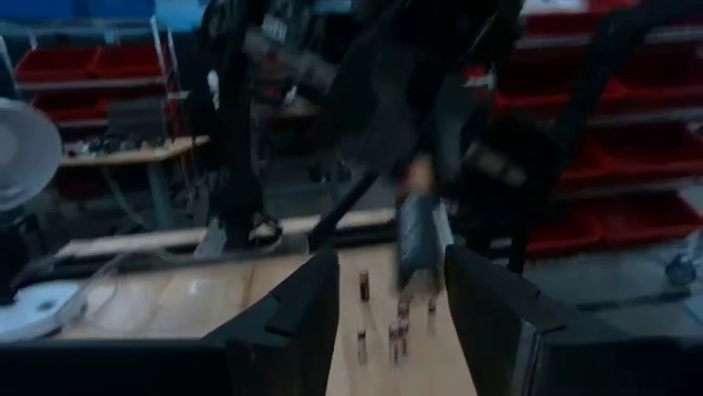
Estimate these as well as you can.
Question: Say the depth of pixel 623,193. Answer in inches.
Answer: Approximately 71.0 inches

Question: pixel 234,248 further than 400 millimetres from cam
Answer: Yep

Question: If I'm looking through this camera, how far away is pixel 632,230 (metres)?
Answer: Approximately 1.820 metres

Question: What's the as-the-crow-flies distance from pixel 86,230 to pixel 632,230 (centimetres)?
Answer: Approximately 398.1 centimetres

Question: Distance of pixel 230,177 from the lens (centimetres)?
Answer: Approximately 59.8 centimetres

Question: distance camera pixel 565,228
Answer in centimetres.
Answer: Approximately 187.8 centimetres

